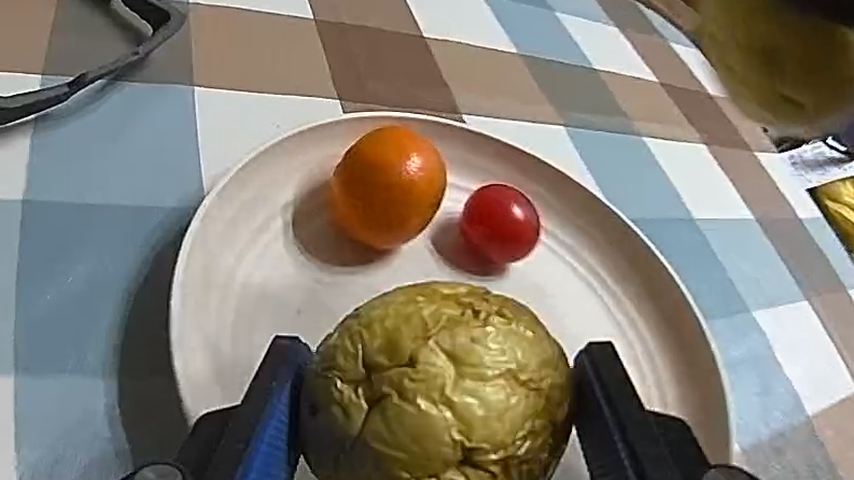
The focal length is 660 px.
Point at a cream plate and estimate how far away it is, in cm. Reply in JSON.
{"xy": [223, 283], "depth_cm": 18.8}
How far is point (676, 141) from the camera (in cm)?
41.2
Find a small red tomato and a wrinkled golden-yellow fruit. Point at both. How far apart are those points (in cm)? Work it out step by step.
Small red tomato: pixel (500, 225), depth ≈ 24.1 cm
Wrinkled golden-yellow fruit: pixel (445, 406), depth ≈ 9.1 cm
Gap in the image plane ≈ 2.6 cm
Depth gap = 24.1 − 9.1 = 15.0 cm
Total distance = √(gap in the image plane² + depth gap²) = √(2.6² + 15.0²) = 15.2 cm
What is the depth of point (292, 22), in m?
0.322
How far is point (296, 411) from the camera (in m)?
0.101
